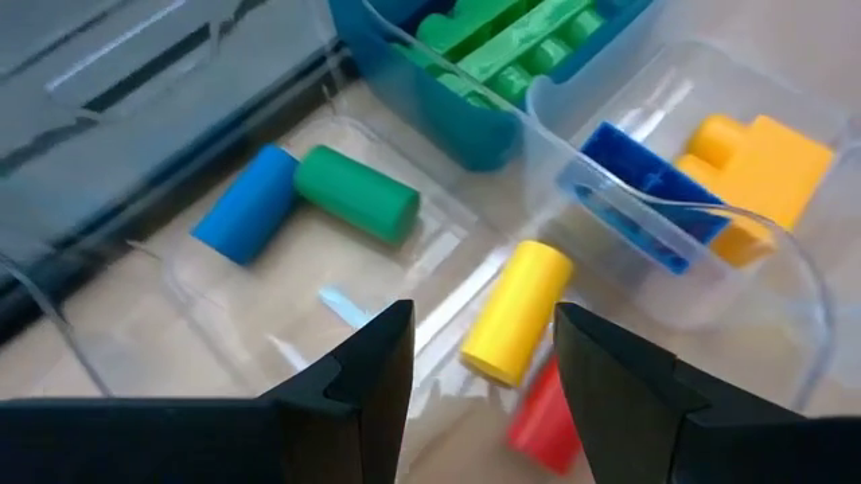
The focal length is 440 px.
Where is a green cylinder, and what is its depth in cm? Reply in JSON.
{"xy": [342, 186], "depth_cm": 22.3}
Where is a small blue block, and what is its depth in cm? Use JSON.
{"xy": [237, 227], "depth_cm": 22.0}
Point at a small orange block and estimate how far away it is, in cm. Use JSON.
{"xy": [760, 166], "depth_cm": 20.9}
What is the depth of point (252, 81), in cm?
25.5
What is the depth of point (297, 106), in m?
0.27
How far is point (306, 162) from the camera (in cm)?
22.9
